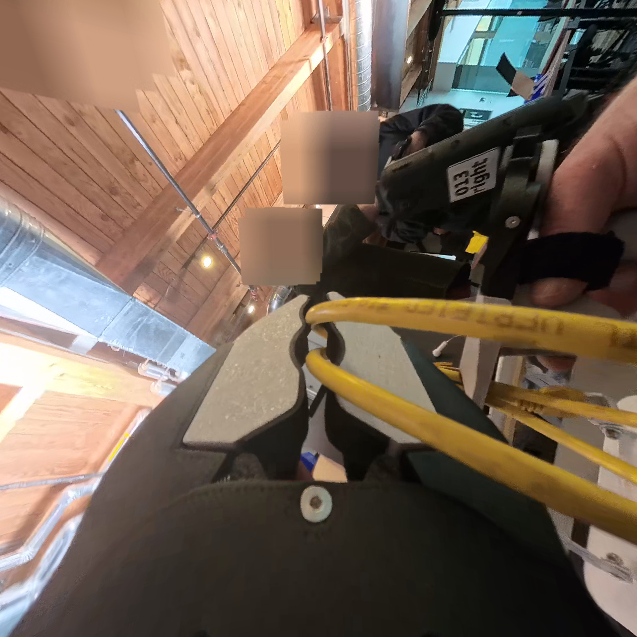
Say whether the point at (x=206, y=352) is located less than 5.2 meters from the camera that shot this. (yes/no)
yes
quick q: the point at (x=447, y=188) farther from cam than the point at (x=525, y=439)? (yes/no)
no
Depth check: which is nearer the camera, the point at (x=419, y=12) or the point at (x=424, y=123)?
the point at (x=424, y=123)
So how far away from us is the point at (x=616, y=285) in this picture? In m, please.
0.126 meters
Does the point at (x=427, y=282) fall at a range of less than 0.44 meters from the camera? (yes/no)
no
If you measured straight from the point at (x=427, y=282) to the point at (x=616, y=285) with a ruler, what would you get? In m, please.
0.854 meters
